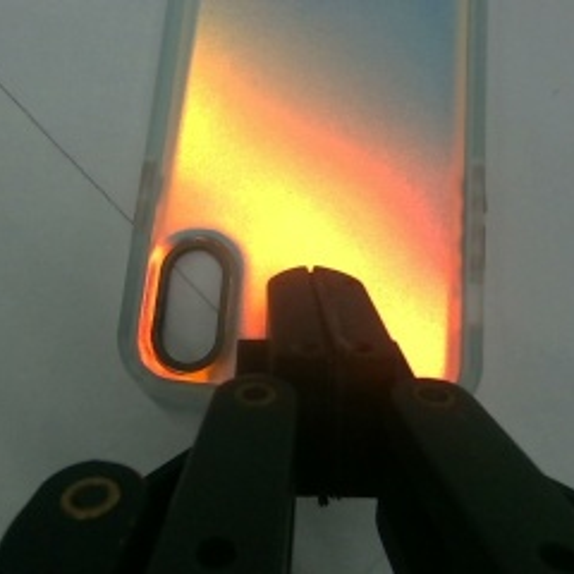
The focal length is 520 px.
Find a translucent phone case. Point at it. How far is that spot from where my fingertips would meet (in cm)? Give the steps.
Where the fingertips would meet: pixel (303, 316), depth ≈ 11.2 cm
Translucent phone case: pixel (314, 168), depth ≈ 12.1 cm
Ahead = object depth - fingertip depth = 12.1 - 11.2 = 0.9 cm
Right of the fingertips ≈ 0.3 cm
Down from the fingertips ≈ -3.4 cm
Straight-line distance = √(ahead² + right² + down²) = √(0.9² + 0.3² + (-3.4)²) = 3.5 cm
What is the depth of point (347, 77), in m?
0.125
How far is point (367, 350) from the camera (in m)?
0.077
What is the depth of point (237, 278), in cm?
11.8
